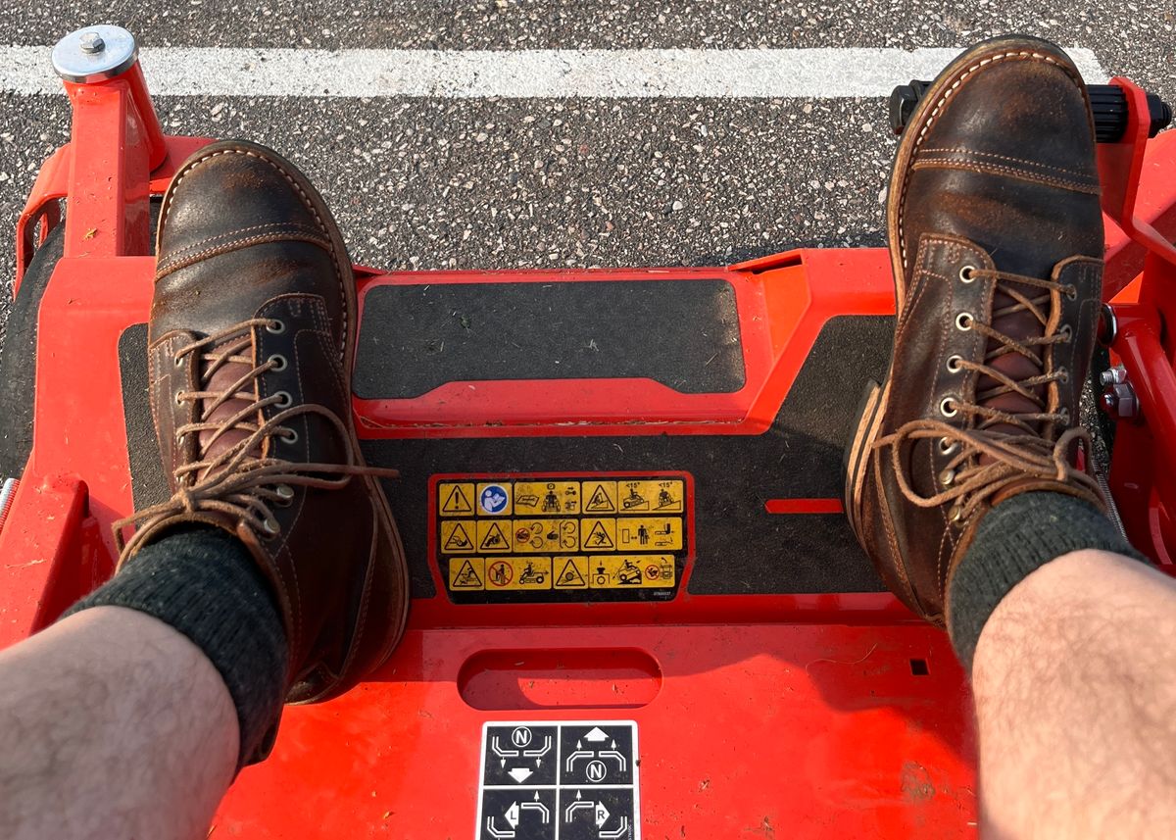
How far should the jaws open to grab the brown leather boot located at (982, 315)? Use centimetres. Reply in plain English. Approximately 10.2 cm.
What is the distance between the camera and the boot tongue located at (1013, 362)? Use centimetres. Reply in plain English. Its depth is about 62.4 cm.
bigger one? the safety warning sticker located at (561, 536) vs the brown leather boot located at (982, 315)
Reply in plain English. Going with the brown leather boot.
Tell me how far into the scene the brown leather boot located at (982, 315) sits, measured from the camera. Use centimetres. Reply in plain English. Roughly 62.7 cm from the viewpoint.
